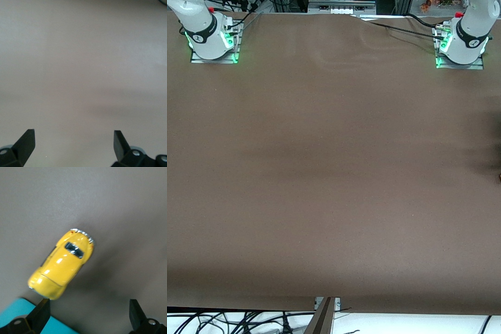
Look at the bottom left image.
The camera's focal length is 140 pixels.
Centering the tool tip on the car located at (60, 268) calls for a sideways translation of 3.4 centimeters left.
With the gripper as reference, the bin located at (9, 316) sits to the left.
